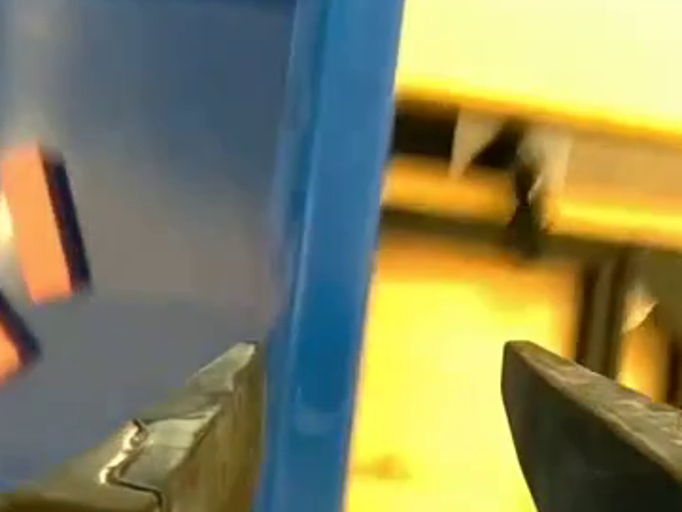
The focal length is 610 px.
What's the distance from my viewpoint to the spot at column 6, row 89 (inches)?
12
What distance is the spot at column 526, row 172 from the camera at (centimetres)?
35
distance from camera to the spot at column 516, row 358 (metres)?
0.10
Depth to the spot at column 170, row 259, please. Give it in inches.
12
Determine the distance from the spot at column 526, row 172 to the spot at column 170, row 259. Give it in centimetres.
20
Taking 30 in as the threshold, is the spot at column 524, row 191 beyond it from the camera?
no
